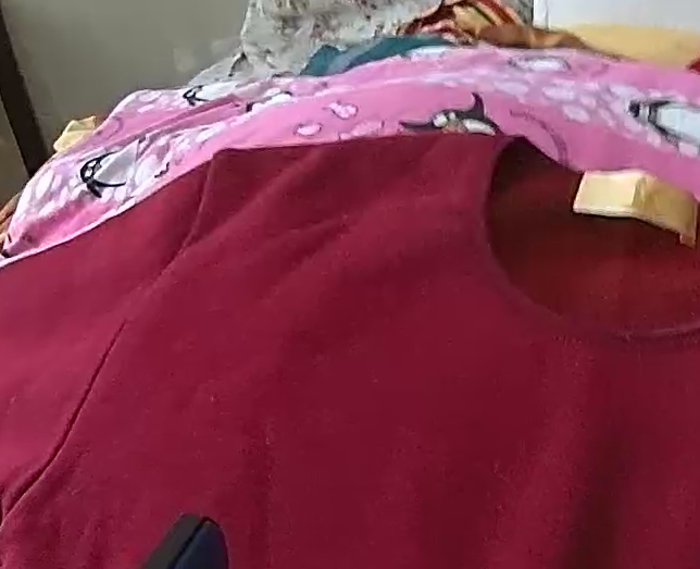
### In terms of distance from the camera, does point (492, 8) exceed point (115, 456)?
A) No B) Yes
B

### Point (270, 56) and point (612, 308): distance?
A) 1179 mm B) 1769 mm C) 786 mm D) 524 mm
C

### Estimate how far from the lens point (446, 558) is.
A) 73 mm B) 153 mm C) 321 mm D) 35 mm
B

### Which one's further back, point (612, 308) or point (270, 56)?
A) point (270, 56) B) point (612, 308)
A

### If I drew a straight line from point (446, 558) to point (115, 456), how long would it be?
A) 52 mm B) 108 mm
B

